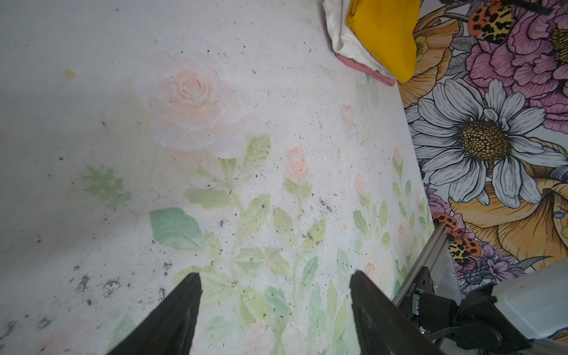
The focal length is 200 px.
Is the pink cloth t-shirt located at (359, 68) located at the right of the gripper, in this picture? True or false?
=> true
What's the left-right separation from the fingertips to the white cloth t-shirt located at (344, 46) (centimetres)?
=> 12.3 cm to the right
In the wrist camera's image, what's the vertical gap between the pink cloth t-shirt located at (359, 68) and the gripper's pointing direction (centimetres)?
=> 8.1 cm up
Is the pink cloth t-shirt located at (359, 68) beyond where the jaws end up after a 80 cm advance along their pointing direction? True or false?
=> false
What distance along the pointing axis separates the jaws from the white cloth t-shirt located at (344, 46) (centimetres)?
=> 34.3 cm
